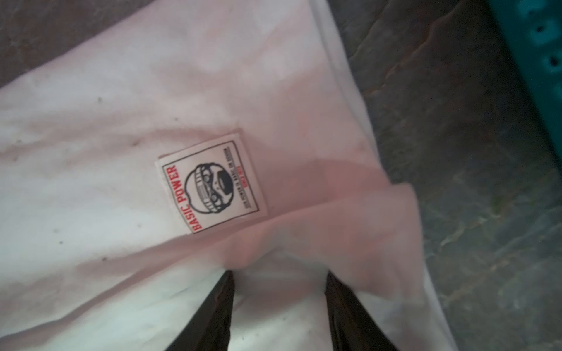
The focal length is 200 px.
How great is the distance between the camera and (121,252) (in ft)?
0.31

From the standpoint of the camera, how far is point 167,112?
0.09 m

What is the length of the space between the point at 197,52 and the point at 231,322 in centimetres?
12.4

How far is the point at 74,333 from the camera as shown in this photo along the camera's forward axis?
9.4cm

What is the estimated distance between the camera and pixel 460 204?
0.302ft

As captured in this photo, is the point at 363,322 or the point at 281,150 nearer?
the point at 363,322

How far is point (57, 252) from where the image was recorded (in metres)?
0.09

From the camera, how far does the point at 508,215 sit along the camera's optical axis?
9.0 centimetres

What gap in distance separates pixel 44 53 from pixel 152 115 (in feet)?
0.24

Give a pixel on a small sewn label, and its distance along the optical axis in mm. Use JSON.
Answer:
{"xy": [211, 182], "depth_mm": 96}

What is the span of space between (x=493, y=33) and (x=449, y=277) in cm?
10.7

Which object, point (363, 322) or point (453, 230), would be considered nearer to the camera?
point (363, 322)

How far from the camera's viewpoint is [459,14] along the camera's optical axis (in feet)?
0.29

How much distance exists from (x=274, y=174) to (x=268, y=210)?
17 millimetres

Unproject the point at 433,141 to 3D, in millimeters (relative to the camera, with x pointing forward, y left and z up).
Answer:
(92, -73, 13)

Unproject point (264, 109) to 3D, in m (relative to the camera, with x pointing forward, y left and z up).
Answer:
(0.094, 0.006, 0.028)

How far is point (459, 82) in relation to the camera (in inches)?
3.56
